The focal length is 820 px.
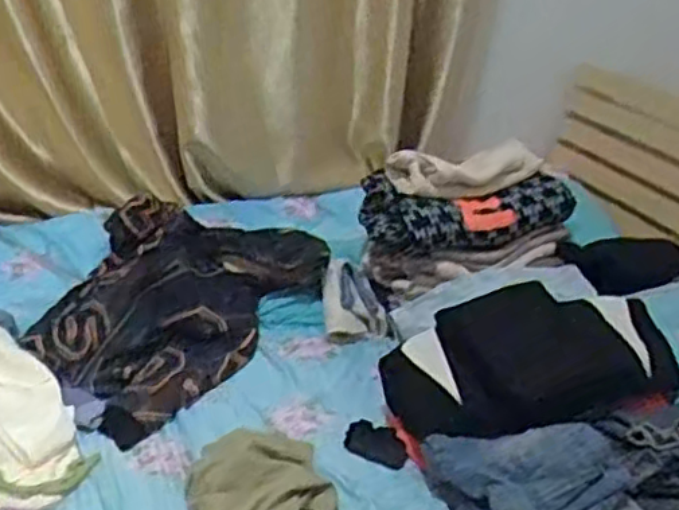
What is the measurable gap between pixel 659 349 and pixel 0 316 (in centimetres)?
115.5

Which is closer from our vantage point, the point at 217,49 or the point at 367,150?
the point at 217,49

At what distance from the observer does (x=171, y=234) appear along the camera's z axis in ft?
5.440

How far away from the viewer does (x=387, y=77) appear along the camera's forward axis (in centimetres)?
190.7

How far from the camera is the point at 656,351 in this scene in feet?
4.673

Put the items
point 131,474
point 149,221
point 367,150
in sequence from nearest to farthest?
point 131,474 < point 149,221 < point 367,150

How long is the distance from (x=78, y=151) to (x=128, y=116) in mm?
142

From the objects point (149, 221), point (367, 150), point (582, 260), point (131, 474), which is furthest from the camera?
point (367, 150)

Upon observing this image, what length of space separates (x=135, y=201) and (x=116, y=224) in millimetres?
88

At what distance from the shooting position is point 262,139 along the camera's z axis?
6.377ft

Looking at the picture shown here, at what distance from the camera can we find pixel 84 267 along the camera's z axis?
1.650 m

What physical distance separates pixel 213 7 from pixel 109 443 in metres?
0.930

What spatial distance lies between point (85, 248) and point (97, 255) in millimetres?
37

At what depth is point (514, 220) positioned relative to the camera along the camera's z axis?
5.243 feet

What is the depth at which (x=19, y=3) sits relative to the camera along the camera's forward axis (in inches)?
64.40

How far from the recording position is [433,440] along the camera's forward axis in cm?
135.6

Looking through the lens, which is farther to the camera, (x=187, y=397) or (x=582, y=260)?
(x=582, y=260)

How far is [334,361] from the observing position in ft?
5.232

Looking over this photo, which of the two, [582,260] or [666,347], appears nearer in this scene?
[666,347]

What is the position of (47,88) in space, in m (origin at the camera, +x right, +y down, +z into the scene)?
(-0.618, -0.354, 1.697)

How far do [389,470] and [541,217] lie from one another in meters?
0.676

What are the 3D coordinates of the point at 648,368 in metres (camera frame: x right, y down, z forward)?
(0.504, 0.185, 1.410)

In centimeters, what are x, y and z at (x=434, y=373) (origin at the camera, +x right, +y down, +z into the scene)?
(15.6, 19.5, 138.6)
